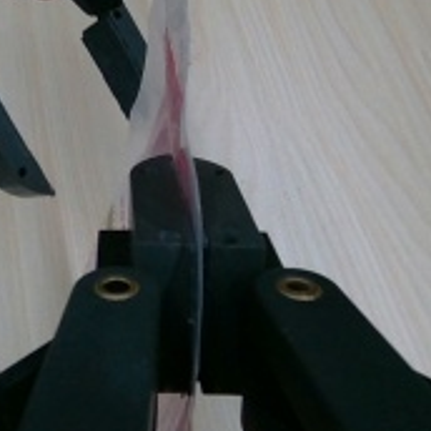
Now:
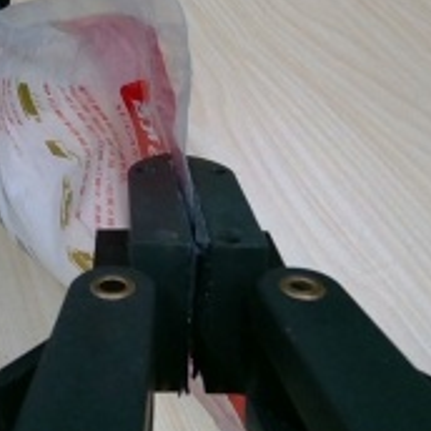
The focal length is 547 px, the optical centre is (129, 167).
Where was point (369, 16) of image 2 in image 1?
[425, 112]
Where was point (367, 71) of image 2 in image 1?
[405, 180]
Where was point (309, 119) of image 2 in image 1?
[335, 223]
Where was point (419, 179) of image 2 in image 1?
[423, 317]
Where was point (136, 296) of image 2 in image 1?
on the gripper
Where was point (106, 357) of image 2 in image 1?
on the gripper
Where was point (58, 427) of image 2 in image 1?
on the gripper
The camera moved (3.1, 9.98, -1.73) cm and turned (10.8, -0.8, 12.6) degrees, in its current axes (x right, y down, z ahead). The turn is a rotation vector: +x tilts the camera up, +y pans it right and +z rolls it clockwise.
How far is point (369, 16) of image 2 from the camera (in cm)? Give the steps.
Match in image 1: (425, 112)
Lens distortion: small
With the camera's turn undone = (425, 112) rotated by (-10.8, 0.8, -12.6) degrees = (423, 151)
Disparity in y = 151 - 16 = 135 px
Pixels from centre = 151 - 167 = -16 px
Depth = (focal length · move down - pixels from centre · move ahead) / disparity = (547 · 9.98 - (-16) · (-1.73)) / 135 = (5459.06 - 27.68) / 135 = 5431.38 / 135 = 40.2 cm
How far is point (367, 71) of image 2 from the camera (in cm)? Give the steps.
Match in image 1: (405, 180)
Lens distortion: small
With the camera's turn undone = (405, 180) rotated by (-10.8, 0.8, -12.6) degrees = (425, 221)
Disparity in y = 221 - 71 = 150 px
Pixels from centre = 221 - 167 = 54 px
Depth = (focal length · move down - pixels from centre · move ahead) / disparity = (547 · 9.98 - 54 · (-1.73)) / 150 = (5459.06 - (-93.42)) / 150 = 5552.48 / 150 = 37.0 cm
